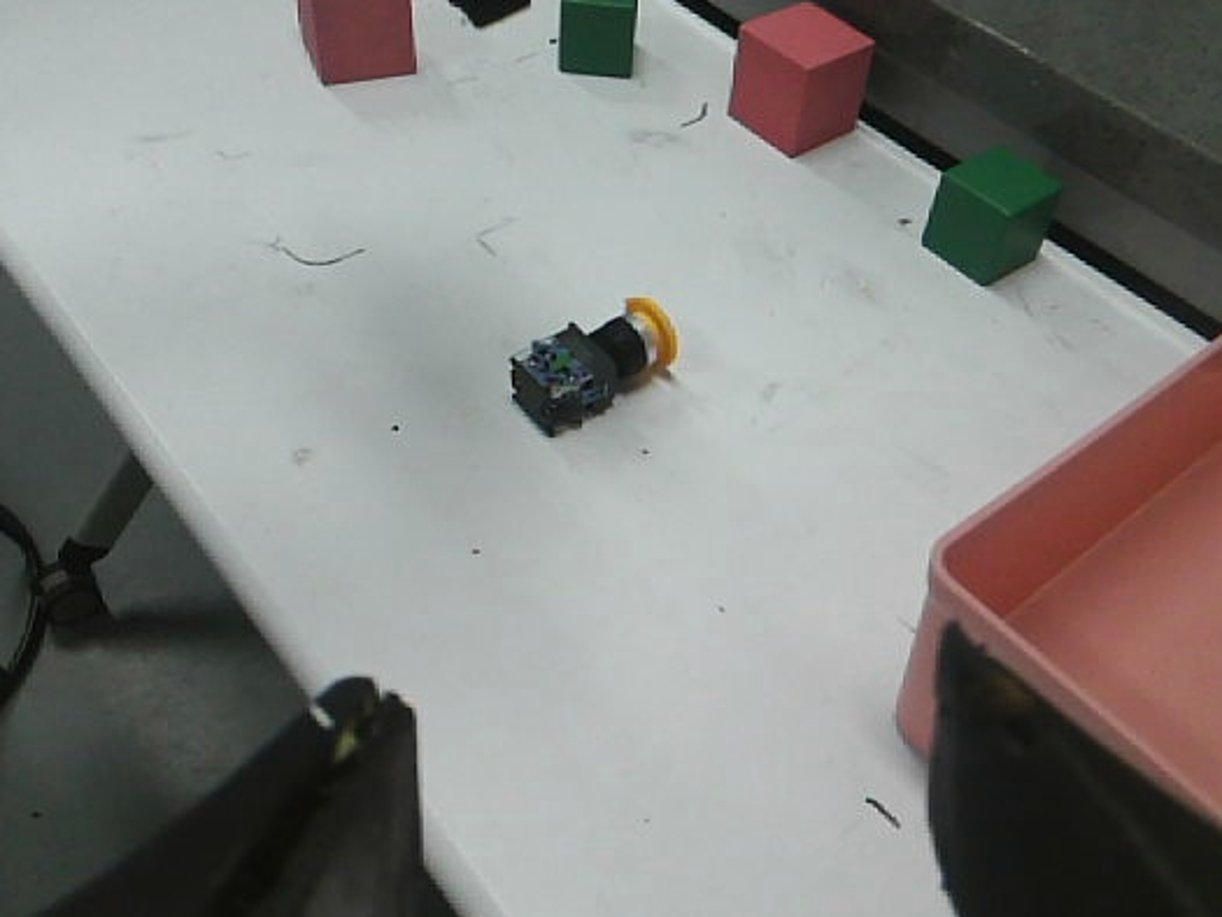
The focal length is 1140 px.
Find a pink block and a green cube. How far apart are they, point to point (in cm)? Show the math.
Pink block: at (799, 64), depth ≈ 66.9 cm
Green cube: at (995, 198), depth ≈ 61.2 cm
Gap in the image plane ≈ 13.2 cm
Depth gap = 66.9 - 61.2 = 5.7 cm
Total distance = √(gap in the image plane² + depth gap²) = √(13.2² + 5.7²) = 14.4 cm
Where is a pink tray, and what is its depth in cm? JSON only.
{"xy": [1188, 580], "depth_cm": 50.3}
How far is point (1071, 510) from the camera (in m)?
0.457
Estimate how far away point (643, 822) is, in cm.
41.4
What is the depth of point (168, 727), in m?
1.207
